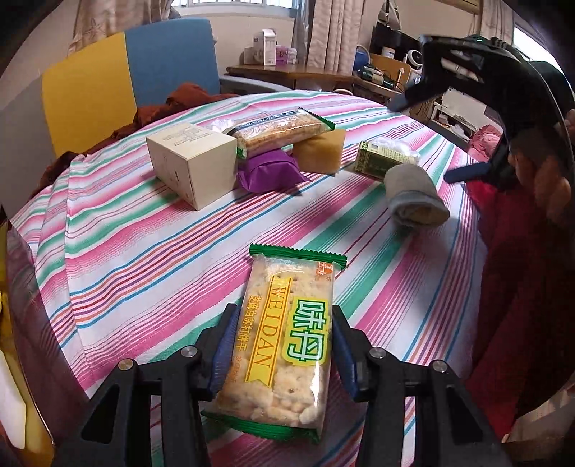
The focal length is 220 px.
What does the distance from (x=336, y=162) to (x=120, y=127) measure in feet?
2.812

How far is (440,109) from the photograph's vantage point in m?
1.642

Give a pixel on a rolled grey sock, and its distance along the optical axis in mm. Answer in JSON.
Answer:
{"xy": [413, 195], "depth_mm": 162}

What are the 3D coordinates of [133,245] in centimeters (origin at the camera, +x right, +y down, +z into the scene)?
(-12.8, -0.5, 16.0)

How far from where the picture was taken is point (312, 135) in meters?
0.220

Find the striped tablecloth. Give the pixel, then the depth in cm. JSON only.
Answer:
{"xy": [151, 252], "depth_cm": 15.8}

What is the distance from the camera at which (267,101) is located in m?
0.404

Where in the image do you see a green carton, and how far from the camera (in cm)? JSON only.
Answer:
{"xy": [377, 162], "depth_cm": 23.5}

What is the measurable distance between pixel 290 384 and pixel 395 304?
103mm

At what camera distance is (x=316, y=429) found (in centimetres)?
6.8

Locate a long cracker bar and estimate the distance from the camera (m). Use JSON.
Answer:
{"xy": [281, 131], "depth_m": 0.206}

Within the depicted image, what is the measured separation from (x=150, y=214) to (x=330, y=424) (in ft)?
0.735

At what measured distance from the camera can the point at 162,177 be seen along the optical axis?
20.9cm

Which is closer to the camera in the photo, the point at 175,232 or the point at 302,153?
the point at 175,232

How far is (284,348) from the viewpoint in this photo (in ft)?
0.304

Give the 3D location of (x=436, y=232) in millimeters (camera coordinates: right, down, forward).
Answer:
(165, -20, 196)

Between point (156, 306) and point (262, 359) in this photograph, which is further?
point (156, 306)

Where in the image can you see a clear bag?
[396,145]

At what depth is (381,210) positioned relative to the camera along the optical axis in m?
0.209

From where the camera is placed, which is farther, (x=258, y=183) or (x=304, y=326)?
(x=258, y=183)

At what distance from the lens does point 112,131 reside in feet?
1.862

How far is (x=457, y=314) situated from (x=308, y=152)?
0.224 m

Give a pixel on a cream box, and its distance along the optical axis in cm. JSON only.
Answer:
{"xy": [190, 161], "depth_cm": 16.0}
